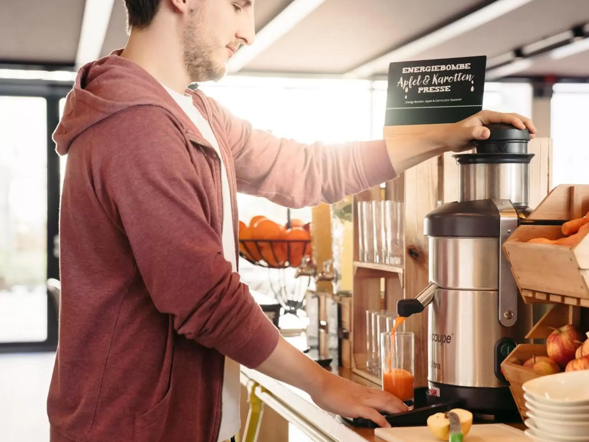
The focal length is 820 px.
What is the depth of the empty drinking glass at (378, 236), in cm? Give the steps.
Opposite edges: (378, 200), (378, 263)
Real size ≈ 16.5 cm
Size in the image = 263 − 200 = 63 px
Distance = focal length × real size / size in the image = 820 × 16.5 / 63 = 214.8 cm
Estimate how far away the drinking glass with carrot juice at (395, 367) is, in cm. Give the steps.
Opposite edges: (397, 316), (397, 397)
Real size ≈ 17.2 cm
Size in the image = 397 − 316 = 81 px
Distance = focal length × real size / size in the image = 820 × 17.2 / 81 = 174.1 cm
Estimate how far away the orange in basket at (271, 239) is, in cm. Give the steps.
Opposite edges: (267, 218), (273, 267)
Real size ≈ 19.4 cm
Size in the image = √((273 − 267)² + (267 − 218)²) = 49 px
Distance = focal length × real size / size in the image = 820 × 19.4 / 49 = 324.7 cm
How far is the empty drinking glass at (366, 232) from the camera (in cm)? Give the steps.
Opposite edges: (365, 201), (365, 262)
Real size ≈ 16.7 cm
Size in the image = 262 − 201 = 61 px
Distance = focal length × real size / size in the image = 820 × 16.7 / 61 = 224.5 cm
